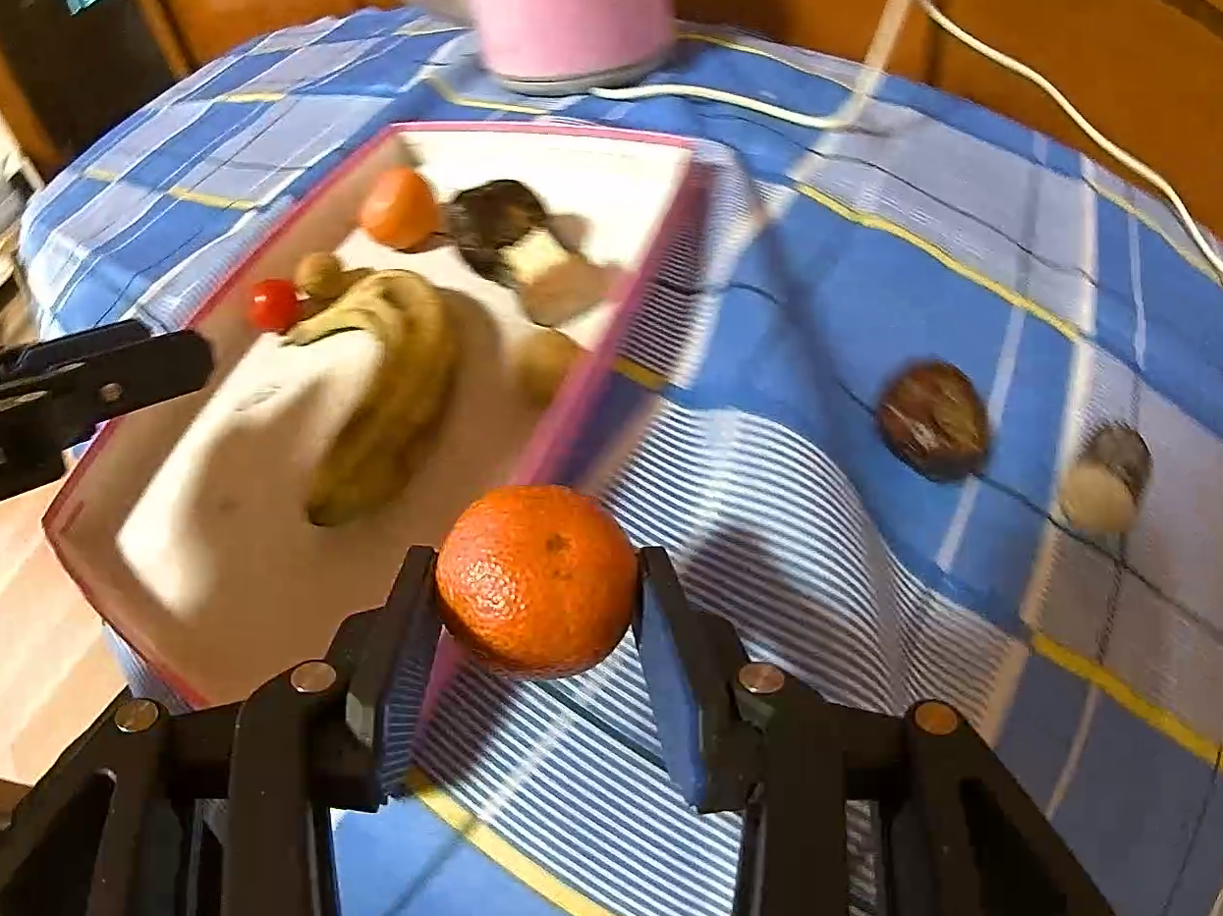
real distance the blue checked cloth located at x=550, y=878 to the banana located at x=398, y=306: 20.1cm
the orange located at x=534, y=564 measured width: 3.6cm
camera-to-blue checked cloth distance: 12.5cm
